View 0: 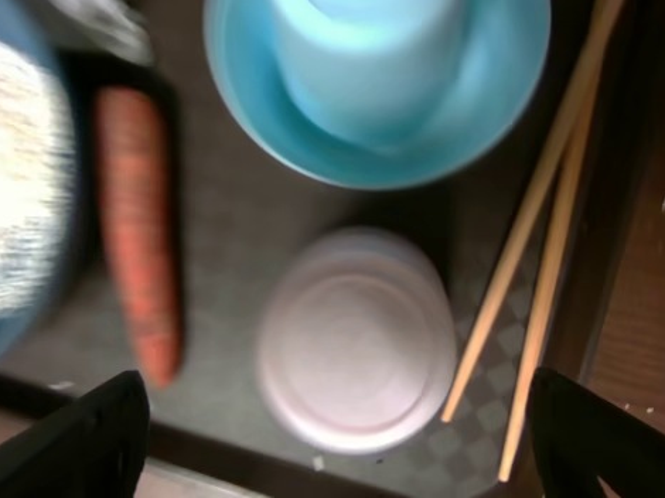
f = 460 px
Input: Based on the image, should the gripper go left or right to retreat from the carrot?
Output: right
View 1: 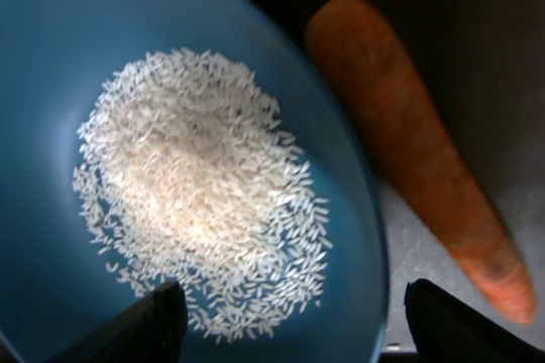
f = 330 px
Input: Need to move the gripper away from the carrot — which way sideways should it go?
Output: left
